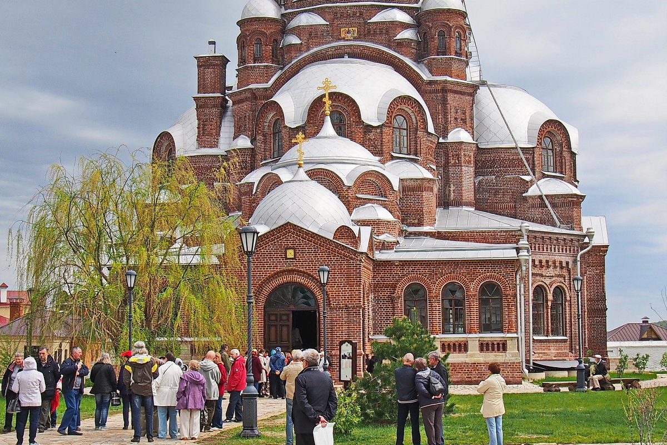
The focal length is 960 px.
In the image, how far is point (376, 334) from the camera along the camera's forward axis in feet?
105

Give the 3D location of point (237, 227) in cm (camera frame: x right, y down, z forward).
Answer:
(-298, 16, 2984)

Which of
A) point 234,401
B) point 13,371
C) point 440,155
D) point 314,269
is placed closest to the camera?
point 13,371

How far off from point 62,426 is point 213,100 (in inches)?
1028

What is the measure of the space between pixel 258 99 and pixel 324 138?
679 cm

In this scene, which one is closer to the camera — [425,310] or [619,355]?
[425,310]

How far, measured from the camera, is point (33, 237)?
24578 mm

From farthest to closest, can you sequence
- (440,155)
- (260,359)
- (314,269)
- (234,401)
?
(440,155) > (314,269) > (260,359) > (234,401)

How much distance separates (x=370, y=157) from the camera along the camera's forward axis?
114 feet

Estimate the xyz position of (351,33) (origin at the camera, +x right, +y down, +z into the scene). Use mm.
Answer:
(771, -8082, 40969)

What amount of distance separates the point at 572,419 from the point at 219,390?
6610 millimetres

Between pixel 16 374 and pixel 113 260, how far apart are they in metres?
10.3

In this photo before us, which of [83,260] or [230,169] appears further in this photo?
[230,169]

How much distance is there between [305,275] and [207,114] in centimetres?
1475

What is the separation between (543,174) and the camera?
4059 centimetres

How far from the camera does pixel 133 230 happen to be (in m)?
25.9

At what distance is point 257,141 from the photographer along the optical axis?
38.6m

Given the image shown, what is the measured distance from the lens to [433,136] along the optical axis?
125 ft

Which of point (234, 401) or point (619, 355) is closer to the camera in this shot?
point (234, 401)

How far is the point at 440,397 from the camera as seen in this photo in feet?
46.3

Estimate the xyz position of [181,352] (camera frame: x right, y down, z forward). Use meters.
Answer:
(-4.41, 3.78, 27.84)

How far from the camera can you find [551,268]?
36281 millimetres

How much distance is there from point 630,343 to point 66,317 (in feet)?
105
